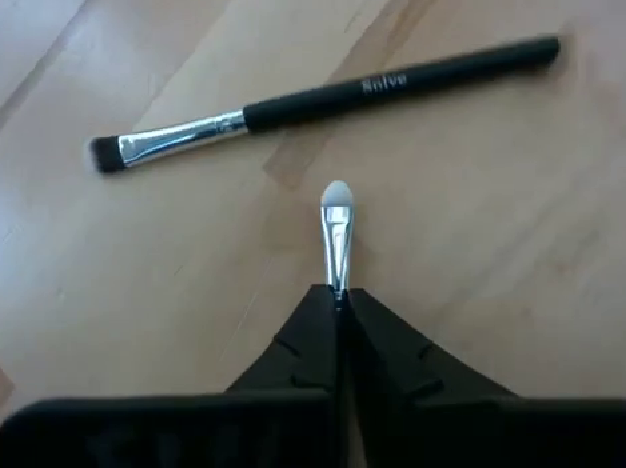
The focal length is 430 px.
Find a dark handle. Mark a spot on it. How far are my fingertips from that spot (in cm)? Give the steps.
Where the fingertips would meet: at (345, 307), depth ~ 11.0 cm
Dark handle: at (315, 103), depth ~ 10.5 cm
Forward = object depth - fingertip depth = 10.5 - 11.0 = -0.5 cm
Right of the fingertips ~ -0.8 cm
Down from the fingertips ~ -5.0 cm
Distance = sqrt(forward**2 + right**2 + down**2) = sqrt((-0.5)**2 + (-0.8)**2 + (-5.0)**2) = 5.1 cm
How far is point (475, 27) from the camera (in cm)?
10.4
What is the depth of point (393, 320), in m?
0.085
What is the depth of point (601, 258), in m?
0.091
